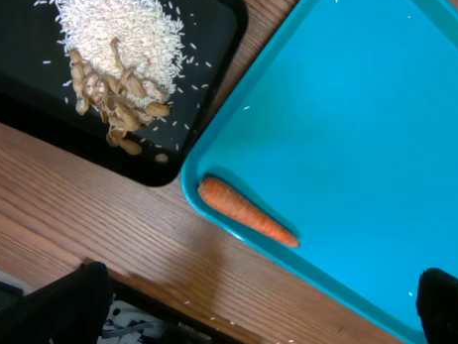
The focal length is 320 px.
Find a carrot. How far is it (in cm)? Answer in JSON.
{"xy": [223, 199], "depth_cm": 32.1}
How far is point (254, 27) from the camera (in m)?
0.297
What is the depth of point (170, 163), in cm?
32.8
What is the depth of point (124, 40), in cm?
28.6
